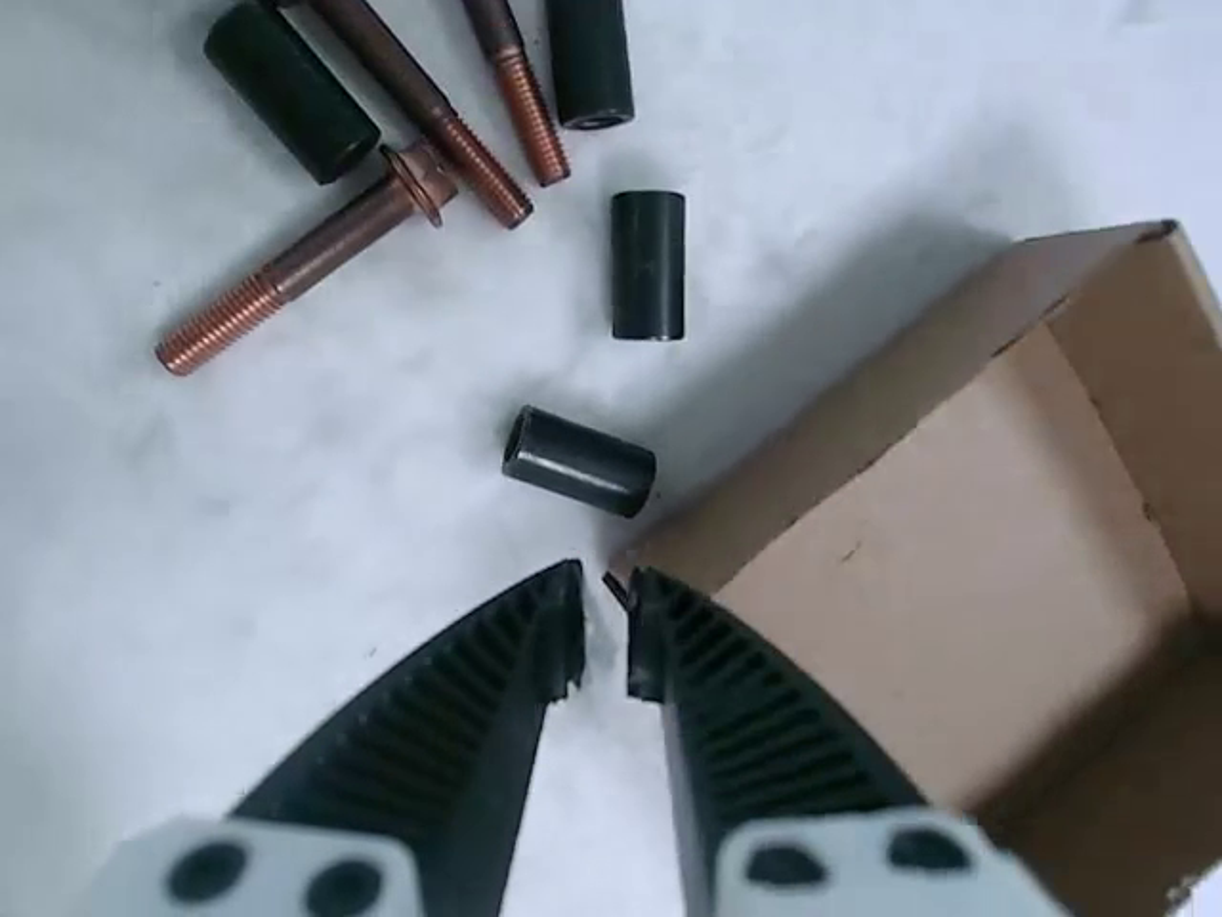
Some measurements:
Quick question, how long is the short black cylindrical sleeve? I need it in cm. Number only. 3.6
Edge to edge, how wide is the short black cylindrical sleeve? I need it in cm. Number only. 1.7
